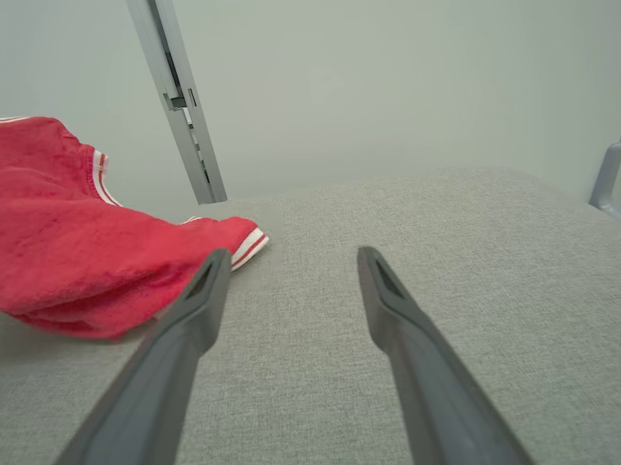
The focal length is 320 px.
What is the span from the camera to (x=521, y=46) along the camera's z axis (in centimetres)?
65.9

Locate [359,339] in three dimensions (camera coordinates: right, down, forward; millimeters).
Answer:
(35, 76, 229)

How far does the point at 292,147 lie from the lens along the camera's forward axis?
72.5 cm

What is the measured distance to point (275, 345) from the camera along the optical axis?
229mm

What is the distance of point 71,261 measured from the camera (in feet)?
0.745

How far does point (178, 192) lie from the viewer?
2.487 feet

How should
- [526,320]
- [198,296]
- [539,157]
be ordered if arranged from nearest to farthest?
[198,296], [526,320], [539,157]

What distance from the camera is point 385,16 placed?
61.1 centimetres

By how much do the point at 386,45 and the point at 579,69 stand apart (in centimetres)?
42.0

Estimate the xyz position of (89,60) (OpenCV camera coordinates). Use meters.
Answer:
(-0.446, -0.351, 0.595)

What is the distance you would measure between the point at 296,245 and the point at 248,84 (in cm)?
46.5

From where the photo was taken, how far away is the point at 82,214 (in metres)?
0.243

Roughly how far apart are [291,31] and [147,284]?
57.1cm

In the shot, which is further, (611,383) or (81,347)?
(81,347)

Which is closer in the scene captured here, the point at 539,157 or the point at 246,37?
the point at 246,37

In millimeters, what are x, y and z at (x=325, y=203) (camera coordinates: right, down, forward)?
(19, -38, 416)

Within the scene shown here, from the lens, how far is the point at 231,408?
0.195 meters

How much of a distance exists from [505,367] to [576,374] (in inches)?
1.54

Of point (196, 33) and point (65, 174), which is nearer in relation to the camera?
point (65, 174)

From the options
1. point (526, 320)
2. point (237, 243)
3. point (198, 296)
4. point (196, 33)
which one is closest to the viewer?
point (198, 296)

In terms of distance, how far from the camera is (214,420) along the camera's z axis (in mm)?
190

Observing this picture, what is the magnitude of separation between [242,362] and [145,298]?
0.311 ft

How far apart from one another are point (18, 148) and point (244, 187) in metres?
0.513
